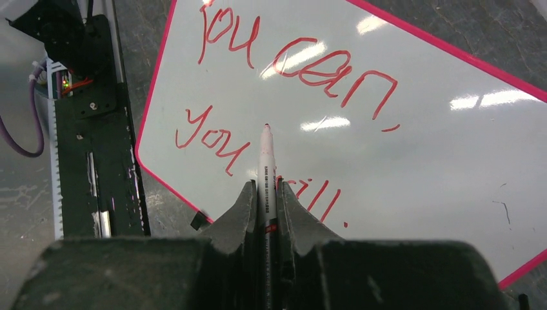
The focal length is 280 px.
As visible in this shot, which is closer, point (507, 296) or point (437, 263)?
point (437, 263)

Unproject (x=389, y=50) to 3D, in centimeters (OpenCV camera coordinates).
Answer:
(9.7, -8.7, 22.8)

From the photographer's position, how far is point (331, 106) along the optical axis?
26.2cm

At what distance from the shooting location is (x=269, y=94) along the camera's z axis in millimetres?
284

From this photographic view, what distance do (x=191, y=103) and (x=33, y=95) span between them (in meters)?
0.337

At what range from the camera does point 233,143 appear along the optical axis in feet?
1.046

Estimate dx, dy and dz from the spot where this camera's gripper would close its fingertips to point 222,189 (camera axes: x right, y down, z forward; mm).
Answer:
(-59, 24, 195)

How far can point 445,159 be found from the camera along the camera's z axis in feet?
0.767

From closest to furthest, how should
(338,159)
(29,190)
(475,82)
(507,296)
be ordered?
(475,82) < (338,159) < (507,296) < (29,190)

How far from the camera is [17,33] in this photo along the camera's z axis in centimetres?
50.6

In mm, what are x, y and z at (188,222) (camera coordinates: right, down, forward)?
(-119, 94, 396)

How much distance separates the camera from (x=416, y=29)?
217 millimetres

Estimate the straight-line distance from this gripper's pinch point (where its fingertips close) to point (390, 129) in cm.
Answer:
14.9

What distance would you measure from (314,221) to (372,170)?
19.4 cm

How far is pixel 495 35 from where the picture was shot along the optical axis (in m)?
0.458

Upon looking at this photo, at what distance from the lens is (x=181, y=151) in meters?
0.355

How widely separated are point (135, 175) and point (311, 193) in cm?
27.7

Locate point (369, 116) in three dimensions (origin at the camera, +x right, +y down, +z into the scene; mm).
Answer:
(87, -36, 250)

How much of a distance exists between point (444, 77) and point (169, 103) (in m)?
0.288

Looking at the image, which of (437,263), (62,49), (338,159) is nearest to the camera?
(437,263)

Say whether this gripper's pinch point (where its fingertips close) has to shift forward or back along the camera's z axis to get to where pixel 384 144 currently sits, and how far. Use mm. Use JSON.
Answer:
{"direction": "forward", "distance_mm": 102}

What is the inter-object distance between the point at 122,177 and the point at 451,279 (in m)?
0.460

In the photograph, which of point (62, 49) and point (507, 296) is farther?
point (62, 49)

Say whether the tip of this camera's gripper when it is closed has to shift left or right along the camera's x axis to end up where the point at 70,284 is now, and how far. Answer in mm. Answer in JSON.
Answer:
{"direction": "left", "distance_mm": 20}

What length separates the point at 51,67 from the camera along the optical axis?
0.482 metres

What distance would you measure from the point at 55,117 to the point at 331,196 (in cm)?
45.9

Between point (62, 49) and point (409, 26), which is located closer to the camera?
point (409, 26)
